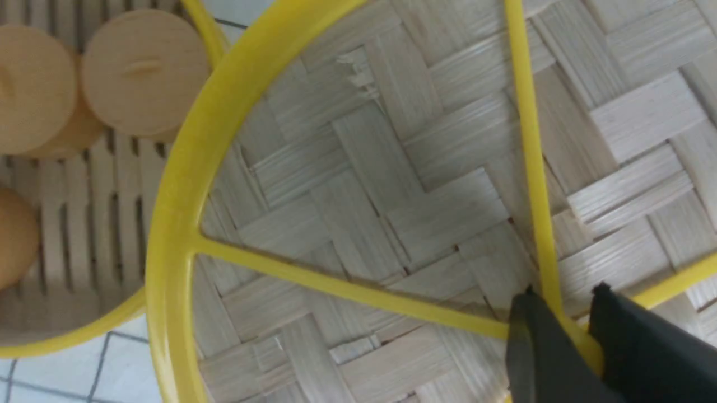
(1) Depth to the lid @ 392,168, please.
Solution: 13.8 cm
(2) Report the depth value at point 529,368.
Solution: 8.6 cm
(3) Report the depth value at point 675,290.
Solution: 12.6 cm
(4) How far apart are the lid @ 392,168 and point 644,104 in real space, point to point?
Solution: 6.6 cm
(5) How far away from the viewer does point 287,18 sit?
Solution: 13.5 cm
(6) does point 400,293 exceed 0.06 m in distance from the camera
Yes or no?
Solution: yes
